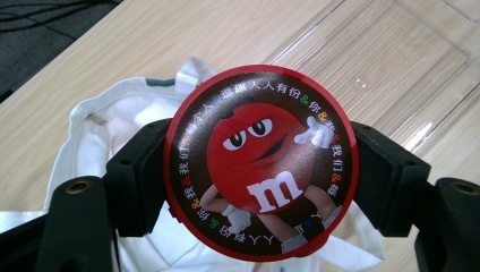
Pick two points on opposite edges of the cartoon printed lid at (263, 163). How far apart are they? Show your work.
Real size ≈ 6.0 cm
Edge pixels: (164, 163), (358, 163)
Apparent size = 358 - 164 = 194 px
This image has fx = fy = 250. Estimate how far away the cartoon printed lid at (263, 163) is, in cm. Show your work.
Distance = focal length × real size / apparent size = 250 × 6.0 / 194 = 7.7 cm
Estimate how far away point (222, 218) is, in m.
0.072
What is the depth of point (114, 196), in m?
0.066
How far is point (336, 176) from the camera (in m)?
0.074
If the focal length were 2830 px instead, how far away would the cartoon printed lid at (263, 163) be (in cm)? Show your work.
Distance = focal length × real size / apparent size = 2830 × 6.0 / 194 = 87.5 cm
